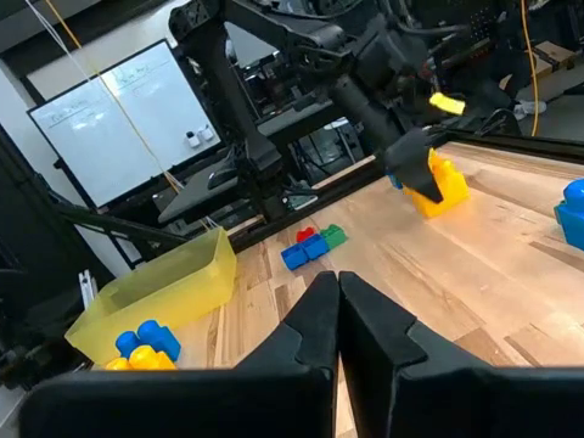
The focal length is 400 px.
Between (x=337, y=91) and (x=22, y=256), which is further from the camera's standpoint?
(x=22, y=256)

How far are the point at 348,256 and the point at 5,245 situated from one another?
258.7cm

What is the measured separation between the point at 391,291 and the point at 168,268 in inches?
18.55

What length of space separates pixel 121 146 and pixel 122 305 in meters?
2.923

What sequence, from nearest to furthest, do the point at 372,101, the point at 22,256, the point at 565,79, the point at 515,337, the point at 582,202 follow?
the point at 515,337 < the point at 582,202 < the point at 372,101 < the point at 22,256 < the point at 565,79

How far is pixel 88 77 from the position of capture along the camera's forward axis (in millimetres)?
3409

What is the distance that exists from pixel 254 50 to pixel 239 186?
10.065 feet

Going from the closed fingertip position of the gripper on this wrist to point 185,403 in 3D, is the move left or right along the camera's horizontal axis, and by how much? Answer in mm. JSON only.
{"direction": "left", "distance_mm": 23}

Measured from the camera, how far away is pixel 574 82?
345.5 cm

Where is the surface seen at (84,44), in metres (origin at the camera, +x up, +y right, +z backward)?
(1.482, -1.759, -3.387)

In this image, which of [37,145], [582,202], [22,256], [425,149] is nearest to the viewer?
[582,202]

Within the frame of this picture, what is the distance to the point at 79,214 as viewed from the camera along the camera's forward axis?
0.711 meters

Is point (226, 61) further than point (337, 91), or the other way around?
point (226, 61)

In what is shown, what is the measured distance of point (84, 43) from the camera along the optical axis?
3.386m

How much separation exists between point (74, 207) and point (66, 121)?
2.954m

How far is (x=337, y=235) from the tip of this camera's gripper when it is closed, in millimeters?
476

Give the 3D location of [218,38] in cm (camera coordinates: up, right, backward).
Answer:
(29.2, -11.9, -64.2)

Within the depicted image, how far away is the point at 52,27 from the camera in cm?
324.2

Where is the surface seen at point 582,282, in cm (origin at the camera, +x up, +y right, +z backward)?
(-5.1, 23.0, -30.3)

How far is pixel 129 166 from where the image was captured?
338.5 cm

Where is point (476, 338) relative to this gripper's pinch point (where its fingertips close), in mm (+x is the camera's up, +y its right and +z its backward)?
(-75, 131, -196)

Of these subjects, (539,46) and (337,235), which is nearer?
(337,235)

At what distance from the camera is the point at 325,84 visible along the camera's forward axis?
20.19 inches

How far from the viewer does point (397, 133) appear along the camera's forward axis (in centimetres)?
49.7

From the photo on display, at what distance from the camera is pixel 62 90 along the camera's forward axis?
11.144 ft

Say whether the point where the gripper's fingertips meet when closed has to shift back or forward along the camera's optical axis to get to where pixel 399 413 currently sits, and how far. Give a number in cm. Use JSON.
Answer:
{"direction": "back", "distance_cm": 5.1}

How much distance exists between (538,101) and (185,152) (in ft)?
9.898
